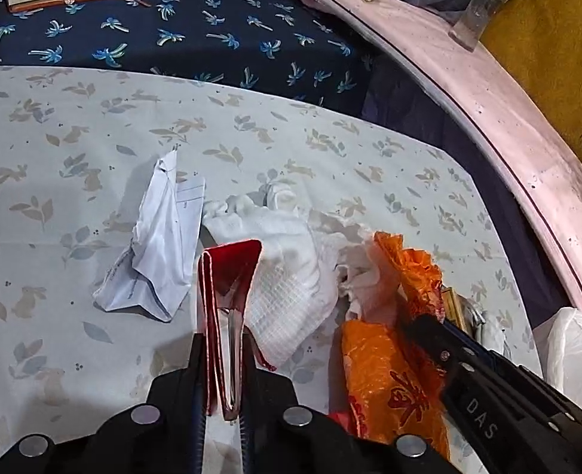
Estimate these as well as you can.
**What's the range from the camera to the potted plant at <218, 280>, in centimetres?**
not in view

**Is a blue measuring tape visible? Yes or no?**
no

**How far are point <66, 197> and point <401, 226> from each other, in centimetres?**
29.2

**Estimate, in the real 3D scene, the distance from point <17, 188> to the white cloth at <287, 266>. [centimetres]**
20.6

